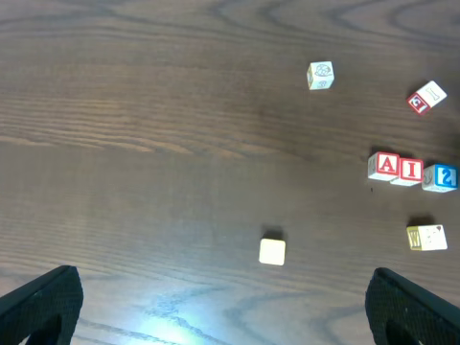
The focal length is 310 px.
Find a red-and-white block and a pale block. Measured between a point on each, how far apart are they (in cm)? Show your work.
Red-and-white block: pixel (411, 166), depth ≈ 40.3 cm
Pale block: pixel (425, 236), depth ≈ 38.5 cm
Difference in the image plane ≈ 8.8 cm
Depth difference = 40.3 − 38.5 = 1.8 cm
Distance = √(difference in the image plane² + depth difference²) = √(8.8² + 1.8²) = 9.0 cm
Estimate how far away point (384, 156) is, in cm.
40.9
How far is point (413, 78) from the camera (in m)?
0.467
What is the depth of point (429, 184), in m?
0.408
